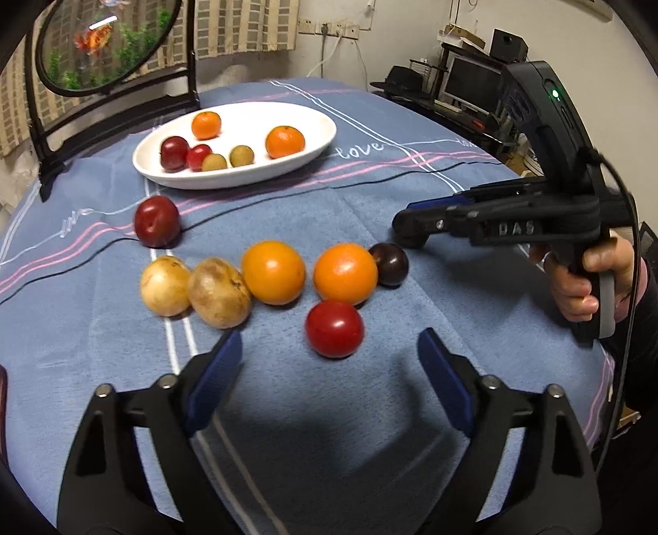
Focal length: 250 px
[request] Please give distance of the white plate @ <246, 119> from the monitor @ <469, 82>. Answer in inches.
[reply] 56.6 inches
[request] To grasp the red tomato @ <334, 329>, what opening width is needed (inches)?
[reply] 1.2 inches
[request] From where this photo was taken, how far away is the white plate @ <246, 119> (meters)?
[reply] 0.335 meters
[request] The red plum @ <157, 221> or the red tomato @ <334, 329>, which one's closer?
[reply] the red tomato
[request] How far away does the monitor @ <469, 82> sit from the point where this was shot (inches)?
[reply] 40.7 inches
